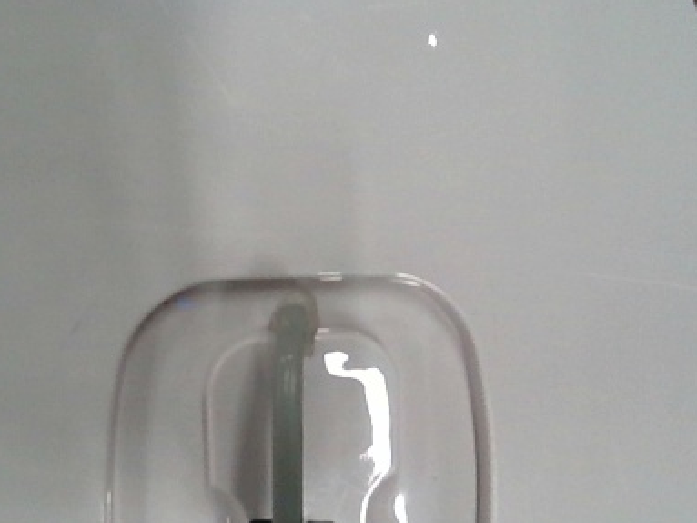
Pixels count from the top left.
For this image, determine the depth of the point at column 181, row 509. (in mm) About 174 millimetres
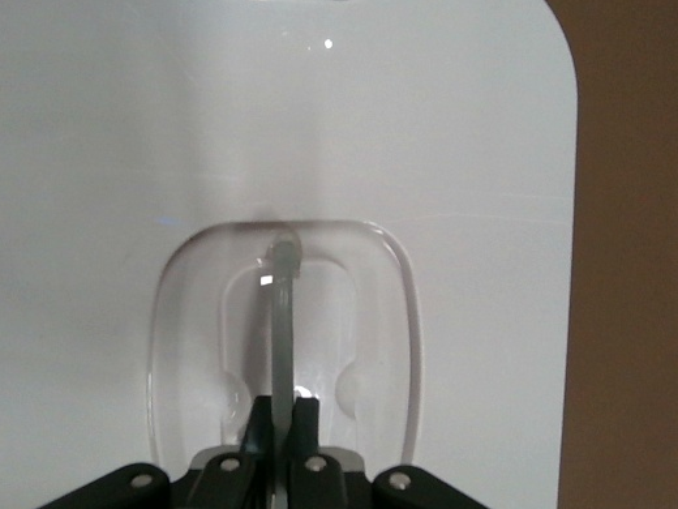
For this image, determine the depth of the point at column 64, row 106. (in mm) About 153 millimetres
